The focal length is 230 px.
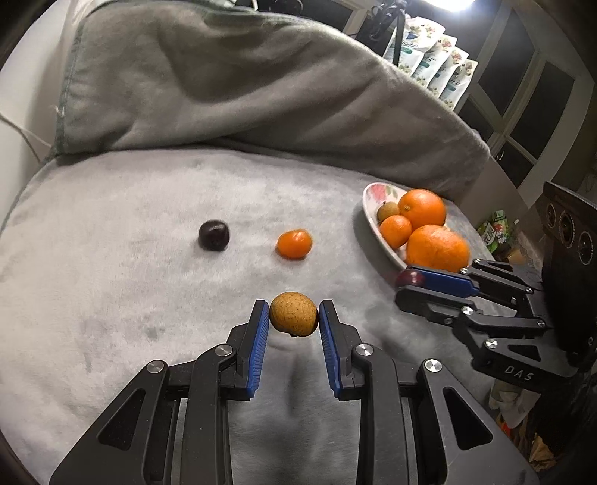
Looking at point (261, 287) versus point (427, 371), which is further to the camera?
point (261, 287)

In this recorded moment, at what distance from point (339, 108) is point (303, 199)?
0.477ft

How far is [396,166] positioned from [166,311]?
0.423 meters

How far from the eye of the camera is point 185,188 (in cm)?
20.2

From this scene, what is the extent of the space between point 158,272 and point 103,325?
0.056 m

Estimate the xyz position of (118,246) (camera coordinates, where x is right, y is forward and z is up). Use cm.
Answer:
(-13.4, 13.8, 0.1)

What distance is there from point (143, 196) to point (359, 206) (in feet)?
0.823

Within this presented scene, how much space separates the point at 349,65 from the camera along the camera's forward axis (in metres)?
0.221

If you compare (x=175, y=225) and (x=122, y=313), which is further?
(x=175, y=225)

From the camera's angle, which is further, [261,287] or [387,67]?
[387,67]

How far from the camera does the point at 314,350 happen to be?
0.144 m

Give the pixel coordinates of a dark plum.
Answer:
(213, 234)

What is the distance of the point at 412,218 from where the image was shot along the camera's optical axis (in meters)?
0.248

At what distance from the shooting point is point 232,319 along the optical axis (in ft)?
0.461

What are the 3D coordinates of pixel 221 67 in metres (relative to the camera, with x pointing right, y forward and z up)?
(-0.081, 0.189, 0.202)

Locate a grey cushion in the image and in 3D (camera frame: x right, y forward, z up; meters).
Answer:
[231, 82], at (-0.073, 0.210, 0.193)

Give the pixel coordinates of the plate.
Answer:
(373,208)

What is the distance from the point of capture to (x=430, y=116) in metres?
0.299

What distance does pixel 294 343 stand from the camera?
0.469 feet

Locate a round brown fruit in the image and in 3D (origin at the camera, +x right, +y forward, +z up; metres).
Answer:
(293, 314), at (0.000, 0.114, -0.034)

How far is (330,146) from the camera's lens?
31.4 centimetres
